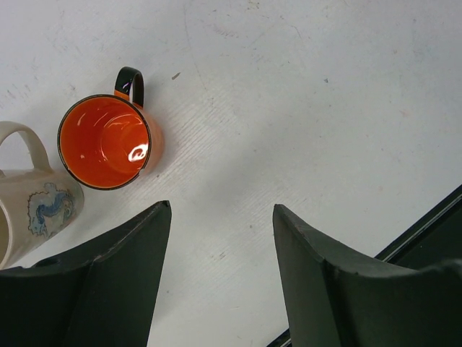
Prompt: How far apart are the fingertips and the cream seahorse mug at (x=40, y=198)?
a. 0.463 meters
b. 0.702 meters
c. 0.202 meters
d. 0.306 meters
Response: c. 0.202 meters

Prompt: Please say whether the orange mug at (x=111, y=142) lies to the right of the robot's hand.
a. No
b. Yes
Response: a. No

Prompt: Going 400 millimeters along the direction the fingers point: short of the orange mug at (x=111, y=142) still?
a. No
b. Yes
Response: a. No

